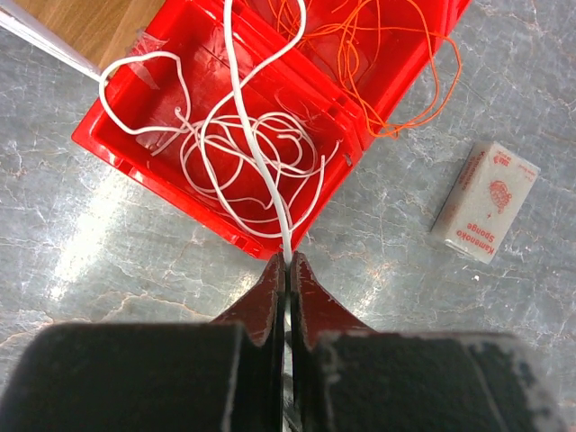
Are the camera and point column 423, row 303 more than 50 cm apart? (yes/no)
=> No
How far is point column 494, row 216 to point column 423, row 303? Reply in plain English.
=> The vector from point column 494, row 216 to point column 423, row 303 has a length of 12.0 cm.
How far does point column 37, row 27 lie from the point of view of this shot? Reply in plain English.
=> As far as I can tell, point column 37, row 27 is 24.4 cm from the camera.
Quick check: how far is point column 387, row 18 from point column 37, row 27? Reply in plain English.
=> Point column 37, row 27 lies at a distance from point column 387, row 18 of about 27.0 cm.
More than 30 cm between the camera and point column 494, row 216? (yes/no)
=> Yes
